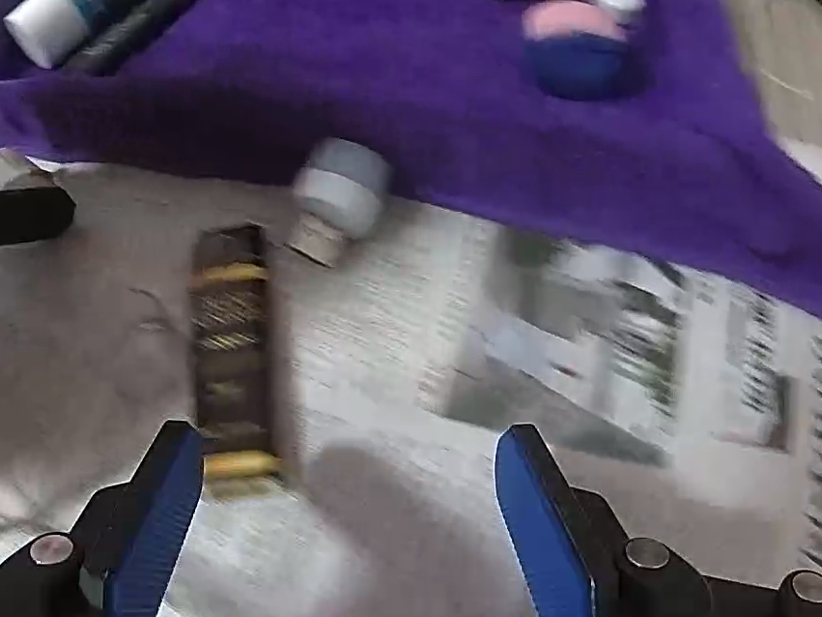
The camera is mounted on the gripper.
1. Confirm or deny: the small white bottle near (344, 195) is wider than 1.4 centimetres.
yes
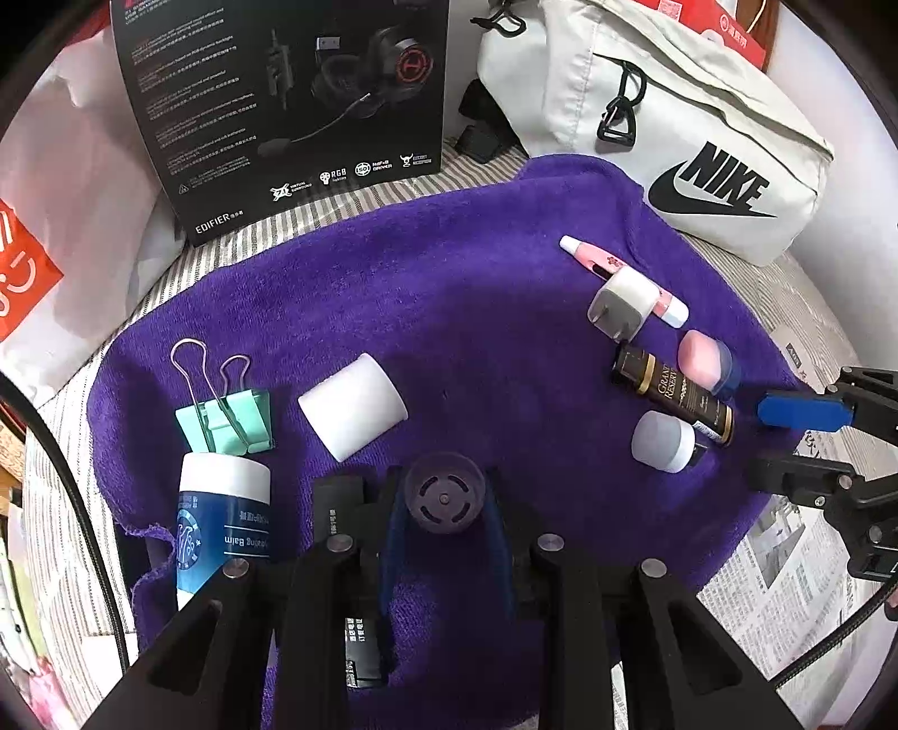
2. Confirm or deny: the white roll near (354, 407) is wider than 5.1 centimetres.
no
